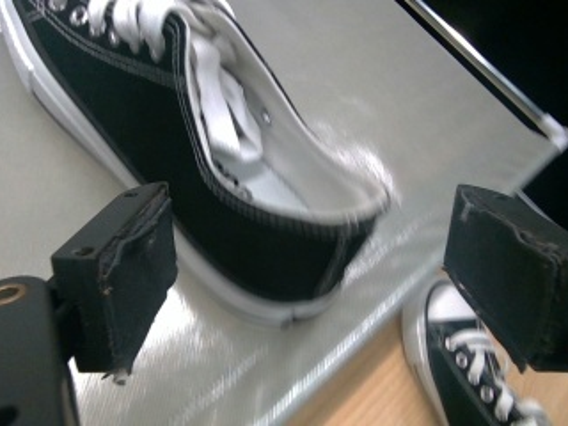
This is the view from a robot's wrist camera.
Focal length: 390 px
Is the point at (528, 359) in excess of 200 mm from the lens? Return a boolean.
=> false
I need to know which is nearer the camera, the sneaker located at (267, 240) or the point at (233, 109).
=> That would be the sneaker located at (267, 240).
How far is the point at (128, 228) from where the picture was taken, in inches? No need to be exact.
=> Somewhere near 3 in.
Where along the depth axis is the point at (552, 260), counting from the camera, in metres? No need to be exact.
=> Maybe 0.07 m.
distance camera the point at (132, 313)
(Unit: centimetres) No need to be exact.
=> The point at (132, 313) sits about 8 cm away.
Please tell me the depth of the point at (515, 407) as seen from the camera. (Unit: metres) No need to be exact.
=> That's 0.33 m.
